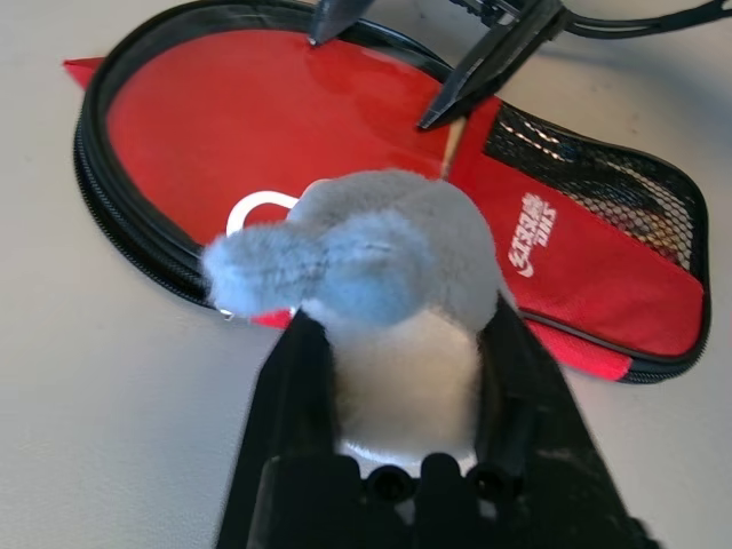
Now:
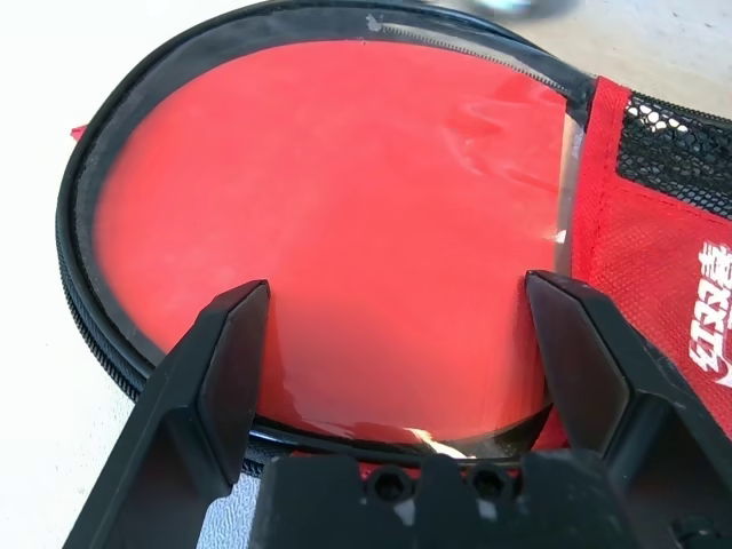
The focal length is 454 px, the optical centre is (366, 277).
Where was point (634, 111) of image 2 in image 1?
[501, 116]
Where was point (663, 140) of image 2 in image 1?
[519, 138]
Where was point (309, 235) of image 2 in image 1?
[273, 172]
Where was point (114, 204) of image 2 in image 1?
[127, 134]
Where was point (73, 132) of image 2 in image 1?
[86, 74]
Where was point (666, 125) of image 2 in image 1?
[520, 125]
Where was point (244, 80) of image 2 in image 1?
[229, 54]
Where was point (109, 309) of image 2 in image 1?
[127, 206]
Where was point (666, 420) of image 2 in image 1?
on the gripper
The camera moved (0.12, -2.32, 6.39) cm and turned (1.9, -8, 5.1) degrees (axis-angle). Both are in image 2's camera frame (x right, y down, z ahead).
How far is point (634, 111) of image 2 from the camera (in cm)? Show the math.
Same point in image 1: (501, 116)
Lens distortion: small
With the camera's turn undone = (501, 116) rotated by (-1.9, 8, -5.1) degrees = (556, 110)
Parallax in x = 556 − 634 = -78 px
Pixels from centre = 556 − 366 = 190 px
Depth = (focal length × move right − pixels from centre × move ahead) / parallax = (454 × 0.12 − 190 × 6.39) / (-78) = (54.48 − 1214.1) / (-78) = -1159.62 / (-78) = 14.9 cm
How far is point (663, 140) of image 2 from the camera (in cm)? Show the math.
Same point in image 1: (519, 138)
Lens distortion: small
With the camera's turn undone = (519, 138) rotated by (-1.9, 8, -5.1) degrees = (578, 130)
Parallax in x = 578 − 663 = -85 px
Pixels from centre = 578 − 366 = 212 px
Depth = (focal length × move right − pixels from centre × move ahead) / parallax = (454 × 0.12 − 212 × 6.39) / (-85) = (54.48 − 1354.68) / (-85) = -1300.2 / (-85) = 15.3 cm
